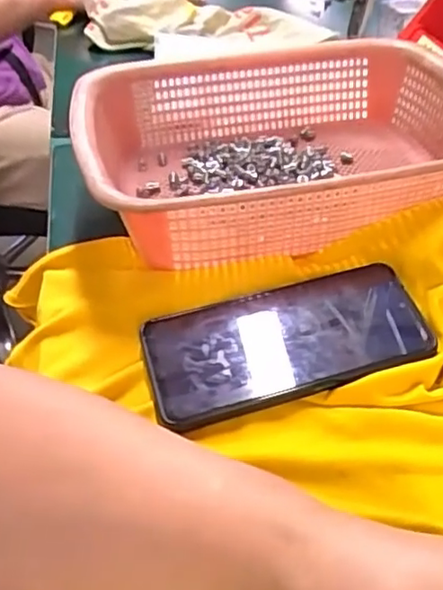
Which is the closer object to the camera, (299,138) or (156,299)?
(156,299)

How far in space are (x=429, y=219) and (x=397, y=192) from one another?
2.7 cm

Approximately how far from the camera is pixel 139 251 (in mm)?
418

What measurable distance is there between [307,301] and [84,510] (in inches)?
7.69

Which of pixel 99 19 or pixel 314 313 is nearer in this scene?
pixel 314 313

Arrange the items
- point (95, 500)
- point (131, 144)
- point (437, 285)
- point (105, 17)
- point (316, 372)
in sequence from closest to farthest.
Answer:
point (95, 500)
point (316, 372)
point (437, 285)
point (131, 144)
point (105, 17)

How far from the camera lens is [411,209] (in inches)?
15.39

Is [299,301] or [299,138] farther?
[299,138]

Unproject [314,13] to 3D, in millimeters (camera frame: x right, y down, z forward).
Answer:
(136, -400, 886)

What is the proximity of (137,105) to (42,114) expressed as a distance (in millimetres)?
691

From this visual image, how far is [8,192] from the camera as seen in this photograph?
43.58 inches

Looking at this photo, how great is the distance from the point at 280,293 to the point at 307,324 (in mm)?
32

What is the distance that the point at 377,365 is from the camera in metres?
0.330

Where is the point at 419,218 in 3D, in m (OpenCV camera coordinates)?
(0.129, -0.050, 0.386)

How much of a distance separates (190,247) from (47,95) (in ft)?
2.988

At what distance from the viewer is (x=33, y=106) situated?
1.145 m

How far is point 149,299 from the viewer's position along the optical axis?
39.0cm

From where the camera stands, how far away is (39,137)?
1.083 meters

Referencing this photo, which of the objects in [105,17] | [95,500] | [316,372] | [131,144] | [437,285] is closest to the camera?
[95,500]

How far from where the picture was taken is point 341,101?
0.554 meters

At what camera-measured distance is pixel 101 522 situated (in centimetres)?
21.8

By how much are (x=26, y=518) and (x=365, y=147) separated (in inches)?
16.58

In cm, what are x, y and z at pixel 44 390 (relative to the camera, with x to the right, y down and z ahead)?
(-7.5, 4.2, 26.6)
